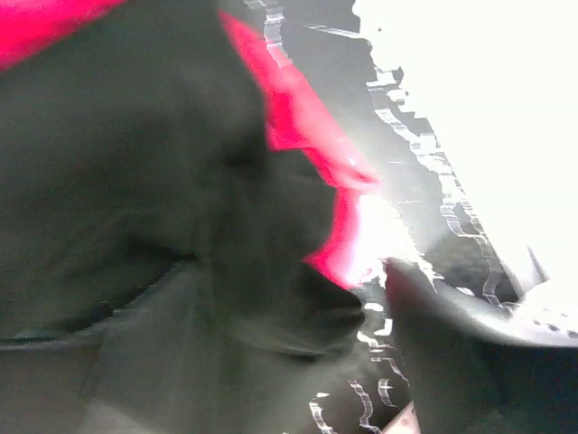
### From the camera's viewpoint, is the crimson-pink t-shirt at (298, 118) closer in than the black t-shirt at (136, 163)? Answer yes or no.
no

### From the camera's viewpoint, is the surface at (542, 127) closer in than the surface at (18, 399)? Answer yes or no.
no

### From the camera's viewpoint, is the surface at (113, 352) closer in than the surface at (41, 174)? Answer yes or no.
yes

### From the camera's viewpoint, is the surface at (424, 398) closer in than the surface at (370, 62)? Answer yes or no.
yes

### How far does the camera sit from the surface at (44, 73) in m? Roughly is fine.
0.16

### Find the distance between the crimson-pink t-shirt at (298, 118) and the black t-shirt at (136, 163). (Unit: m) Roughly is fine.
0.09

